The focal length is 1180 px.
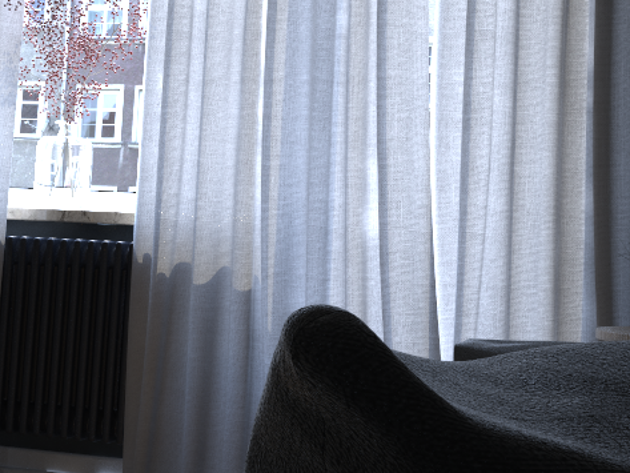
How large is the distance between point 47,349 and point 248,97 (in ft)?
3.28

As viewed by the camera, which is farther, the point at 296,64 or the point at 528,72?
the point at 296,64

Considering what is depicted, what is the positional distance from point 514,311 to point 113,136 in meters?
1.56

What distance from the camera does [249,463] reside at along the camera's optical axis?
51 centimetres

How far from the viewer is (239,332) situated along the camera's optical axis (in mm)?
3377

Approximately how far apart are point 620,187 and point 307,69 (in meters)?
0.95

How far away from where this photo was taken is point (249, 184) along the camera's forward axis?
339cm

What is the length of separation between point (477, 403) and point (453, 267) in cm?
283

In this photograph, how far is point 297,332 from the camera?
383 millimetres

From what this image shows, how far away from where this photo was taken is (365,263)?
130 inches

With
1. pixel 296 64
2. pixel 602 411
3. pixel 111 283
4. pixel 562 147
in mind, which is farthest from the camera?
pixel 111 283

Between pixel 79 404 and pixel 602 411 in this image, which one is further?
pixel 79 404

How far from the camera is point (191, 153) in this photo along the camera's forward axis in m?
3.50

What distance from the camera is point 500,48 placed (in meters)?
3.25

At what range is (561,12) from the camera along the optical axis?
321 cm

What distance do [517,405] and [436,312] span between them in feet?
9.18

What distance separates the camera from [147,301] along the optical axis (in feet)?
11.6

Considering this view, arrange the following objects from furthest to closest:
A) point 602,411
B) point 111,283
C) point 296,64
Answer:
point 111,283, point 296,64, point 602,411

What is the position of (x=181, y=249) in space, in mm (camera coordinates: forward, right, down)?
(3499, -392, 38)

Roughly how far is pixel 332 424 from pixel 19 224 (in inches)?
141

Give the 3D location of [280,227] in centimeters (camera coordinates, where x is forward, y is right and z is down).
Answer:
(336, -10, -3)

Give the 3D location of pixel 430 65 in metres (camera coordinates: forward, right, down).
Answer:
(3.70, 0.37, -0.54)

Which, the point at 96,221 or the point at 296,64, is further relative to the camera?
the point at 96,221
